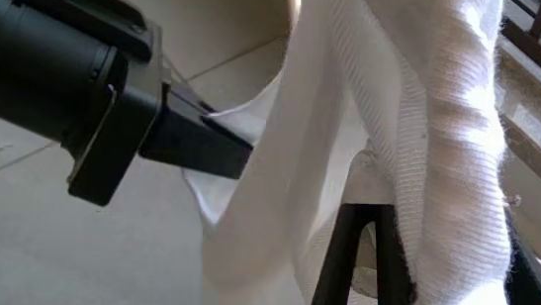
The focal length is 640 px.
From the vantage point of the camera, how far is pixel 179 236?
3.599ft

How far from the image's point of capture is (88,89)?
0.899 feet

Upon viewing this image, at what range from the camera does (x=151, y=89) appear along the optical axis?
266 millimetres

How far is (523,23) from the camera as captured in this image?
837mm

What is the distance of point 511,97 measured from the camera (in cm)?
83.5

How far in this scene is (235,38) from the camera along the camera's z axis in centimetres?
130.9

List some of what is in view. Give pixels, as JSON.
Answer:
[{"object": "ribbed collar", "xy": [440, 79]}]

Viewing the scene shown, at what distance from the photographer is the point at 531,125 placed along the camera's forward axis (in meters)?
0.81

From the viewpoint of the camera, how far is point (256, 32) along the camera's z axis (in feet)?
4.32
